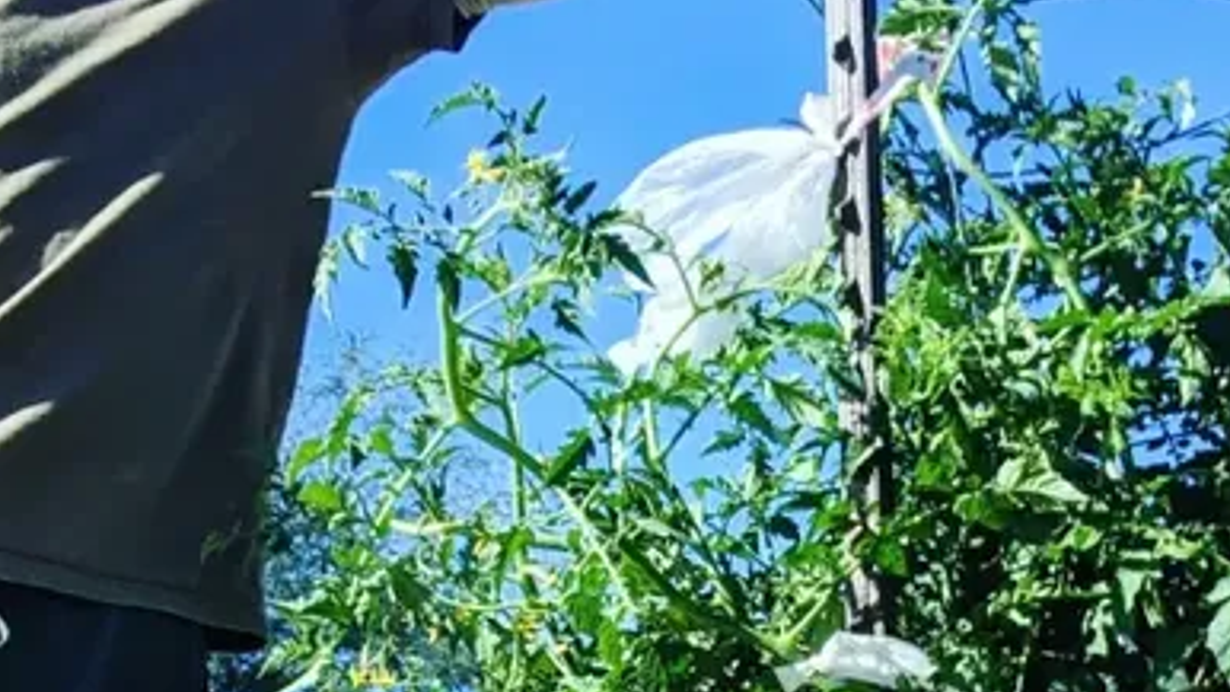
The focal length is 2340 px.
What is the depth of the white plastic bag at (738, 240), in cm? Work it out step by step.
Opposite edges: (824, 97), (619, 368)
Real size ≈ 23.4 cm
Size in the image = √((824 - 619)² + (368 - 97)²) = 340 px
Depth = focal length × real size / size in the image = 2340 × 23.4 / 340 = 161.0 cm
